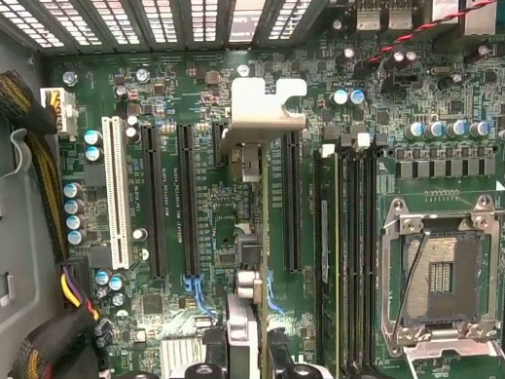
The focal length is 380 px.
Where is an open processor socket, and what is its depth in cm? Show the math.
Position in the image: (442, 278)
Edges: (381, 276), (497, 274)
Size in the image = √((497 − 381)² + (276 − 274)²) = 116 px
Actual size ≈ 7.7 cm
Distance = focal length × actual size / size in the image = 380 × 7.7 / 116 = 25.2 cm
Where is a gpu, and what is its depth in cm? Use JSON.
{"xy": [241, 346], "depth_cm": 13.2}
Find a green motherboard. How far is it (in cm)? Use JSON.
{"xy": [418, 181], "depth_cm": 23.5}
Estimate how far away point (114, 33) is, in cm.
19.1
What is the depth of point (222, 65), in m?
0.22
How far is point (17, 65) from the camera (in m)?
0.19
